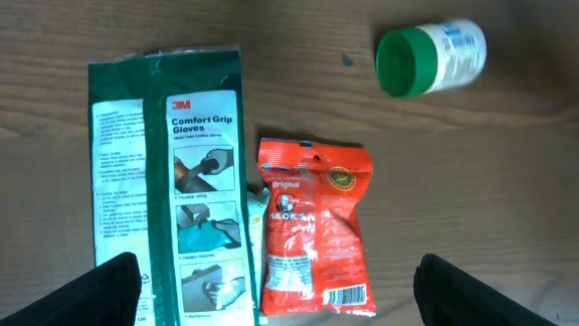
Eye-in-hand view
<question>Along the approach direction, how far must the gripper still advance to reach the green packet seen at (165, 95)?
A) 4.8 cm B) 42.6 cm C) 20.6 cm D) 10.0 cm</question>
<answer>C</answer>
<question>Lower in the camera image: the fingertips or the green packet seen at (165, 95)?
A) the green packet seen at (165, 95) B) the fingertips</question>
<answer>B</answer>
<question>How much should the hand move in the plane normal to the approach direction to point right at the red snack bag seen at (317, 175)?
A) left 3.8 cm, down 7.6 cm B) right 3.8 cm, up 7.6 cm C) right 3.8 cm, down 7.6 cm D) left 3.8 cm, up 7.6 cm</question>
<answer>C</answer>
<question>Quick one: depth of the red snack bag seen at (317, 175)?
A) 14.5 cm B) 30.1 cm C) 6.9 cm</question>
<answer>B</answer>
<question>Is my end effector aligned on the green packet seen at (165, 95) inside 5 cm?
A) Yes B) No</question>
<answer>B</answer>
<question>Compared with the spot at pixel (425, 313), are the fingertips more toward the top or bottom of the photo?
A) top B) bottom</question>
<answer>A</answer>
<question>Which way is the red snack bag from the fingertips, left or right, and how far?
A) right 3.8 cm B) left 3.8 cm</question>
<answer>A</answer>
